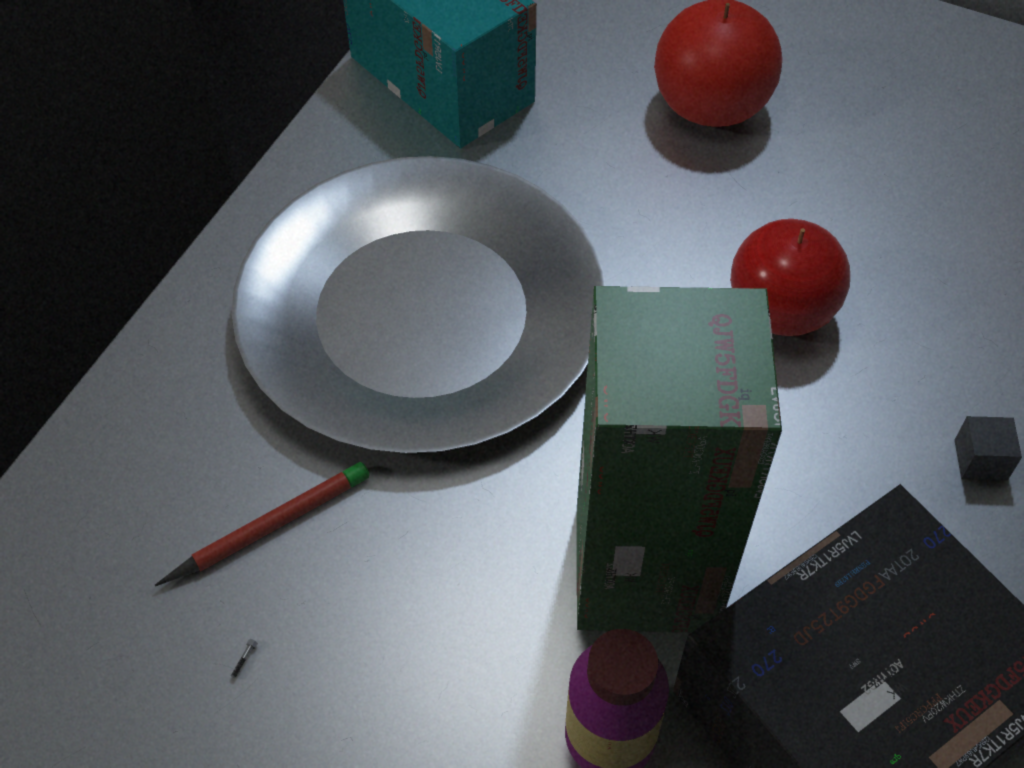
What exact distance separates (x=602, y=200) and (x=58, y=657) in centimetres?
41.9

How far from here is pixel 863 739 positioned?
0.57 metres

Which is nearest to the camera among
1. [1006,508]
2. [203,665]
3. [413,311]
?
[203,665]

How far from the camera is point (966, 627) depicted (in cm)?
59.7

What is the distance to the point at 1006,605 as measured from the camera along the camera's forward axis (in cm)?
60.3

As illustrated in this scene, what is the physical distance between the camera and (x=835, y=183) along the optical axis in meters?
0.84

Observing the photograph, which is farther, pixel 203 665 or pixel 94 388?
pixel 94 388

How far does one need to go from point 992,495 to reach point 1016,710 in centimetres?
16.7

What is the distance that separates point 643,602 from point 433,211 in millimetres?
300

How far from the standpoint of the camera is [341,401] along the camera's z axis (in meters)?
0.74

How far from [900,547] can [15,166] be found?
0.90 metres

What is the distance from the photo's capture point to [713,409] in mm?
514

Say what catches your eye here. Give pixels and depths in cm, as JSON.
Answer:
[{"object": "box", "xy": [672, 452], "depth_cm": 52.5}, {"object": "bolt", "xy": [245, 655], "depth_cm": 66.0}]

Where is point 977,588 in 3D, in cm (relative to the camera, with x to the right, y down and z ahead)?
(21.5, 9.4, 60.8)

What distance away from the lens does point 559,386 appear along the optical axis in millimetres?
731

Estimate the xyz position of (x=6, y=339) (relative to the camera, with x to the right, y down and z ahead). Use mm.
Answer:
(-489, -43, 1276)

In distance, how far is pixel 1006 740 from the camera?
568 millimetres

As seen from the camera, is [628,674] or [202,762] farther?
[202,762]
